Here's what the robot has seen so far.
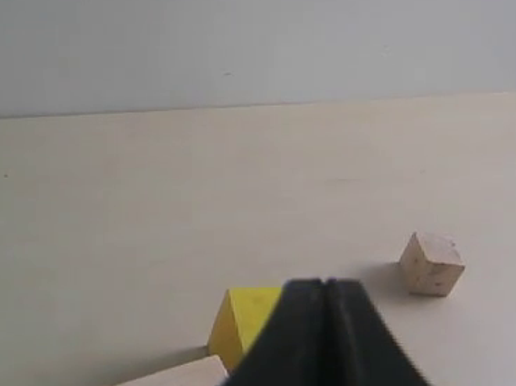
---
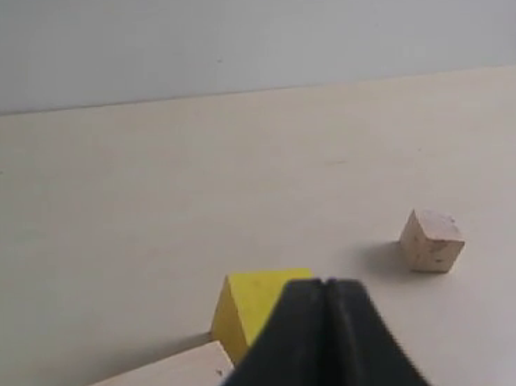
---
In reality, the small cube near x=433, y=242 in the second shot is 5.9 centimetres wide.
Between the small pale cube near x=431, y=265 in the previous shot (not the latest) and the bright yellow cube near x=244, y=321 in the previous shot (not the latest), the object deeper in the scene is the small pale cube.
